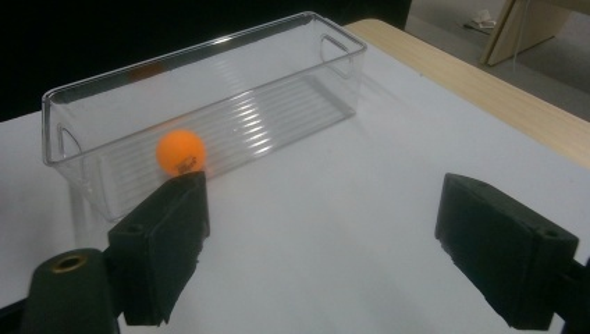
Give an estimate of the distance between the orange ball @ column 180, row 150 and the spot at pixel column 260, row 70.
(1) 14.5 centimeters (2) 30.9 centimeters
1

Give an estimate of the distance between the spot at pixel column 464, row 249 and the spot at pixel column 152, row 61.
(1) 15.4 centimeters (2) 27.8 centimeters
2

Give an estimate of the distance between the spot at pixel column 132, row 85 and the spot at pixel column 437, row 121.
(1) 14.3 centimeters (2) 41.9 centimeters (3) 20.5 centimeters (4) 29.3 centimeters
4

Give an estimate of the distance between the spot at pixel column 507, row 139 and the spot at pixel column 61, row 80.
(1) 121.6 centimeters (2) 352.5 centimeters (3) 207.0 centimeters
1

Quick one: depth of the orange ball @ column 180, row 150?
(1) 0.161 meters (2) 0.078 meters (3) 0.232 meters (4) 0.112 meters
3

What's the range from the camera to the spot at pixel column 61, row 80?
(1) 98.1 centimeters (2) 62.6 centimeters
1

